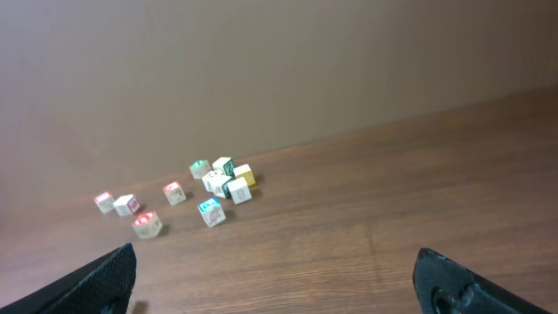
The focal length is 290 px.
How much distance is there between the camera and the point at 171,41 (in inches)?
21.67

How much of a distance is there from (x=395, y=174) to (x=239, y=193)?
237 mm

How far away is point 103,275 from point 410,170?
420 millimetres

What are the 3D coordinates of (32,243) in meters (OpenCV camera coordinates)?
(-0.464, 0.162, 0.532)

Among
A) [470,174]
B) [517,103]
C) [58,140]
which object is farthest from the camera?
[58,140]

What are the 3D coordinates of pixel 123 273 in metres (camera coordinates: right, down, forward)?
(-0.047, 0.035, 0.087)

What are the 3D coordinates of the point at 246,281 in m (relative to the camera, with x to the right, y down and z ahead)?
(-0.036, 0.139, 0.321)

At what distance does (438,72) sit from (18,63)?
32.92 inches

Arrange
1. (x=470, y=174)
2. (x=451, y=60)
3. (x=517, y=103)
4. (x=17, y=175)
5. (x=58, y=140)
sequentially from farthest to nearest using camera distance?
(x=17, y=175)
(x=58, y=140)
(x=451, y=60)
(x=517, y=103)
(x=470, y=174)

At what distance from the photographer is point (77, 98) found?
1.978ft

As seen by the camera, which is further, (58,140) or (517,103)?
(58,140)

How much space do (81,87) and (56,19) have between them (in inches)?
5.13

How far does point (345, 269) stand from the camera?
0.989 ft

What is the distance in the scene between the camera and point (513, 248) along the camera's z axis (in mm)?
273

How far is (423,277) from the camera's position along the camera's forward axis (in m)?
0.09

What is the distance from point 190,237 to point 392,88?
47.3 cm

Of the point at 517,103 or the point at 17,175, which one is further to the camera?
the point at 17,175

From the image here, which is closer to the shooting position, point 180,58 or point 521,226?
point 521,226

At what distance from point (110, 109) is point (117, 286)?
636 millimetres

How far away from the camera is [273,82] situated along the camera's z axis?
588 millimetres

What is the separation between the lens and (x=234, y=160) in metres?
0.64

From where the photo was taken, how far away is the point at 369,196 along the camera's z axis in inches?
15.55

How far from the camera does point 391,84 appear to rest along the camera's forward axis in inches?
23.00
